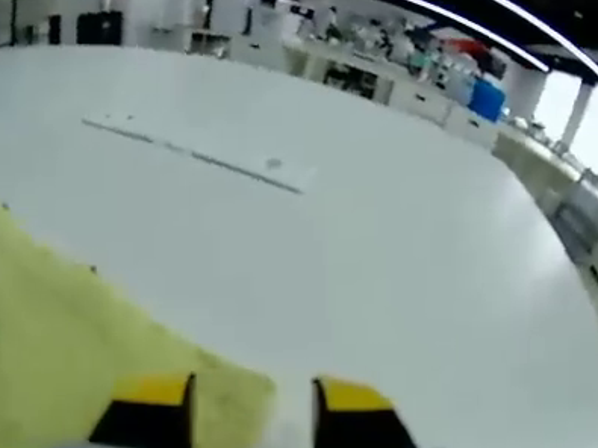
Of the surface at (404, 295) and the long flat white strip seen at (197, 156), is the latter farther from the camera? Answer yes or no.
yes
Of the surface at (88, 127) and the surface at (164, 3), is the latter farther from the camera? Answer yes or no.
yes
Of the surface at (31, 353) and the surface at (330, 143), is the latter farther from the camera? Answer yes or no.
yes
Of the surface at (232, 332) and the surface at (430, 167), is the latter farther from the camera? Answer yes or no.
yes
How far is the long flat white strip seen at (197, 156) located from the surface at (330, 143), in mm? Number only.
184
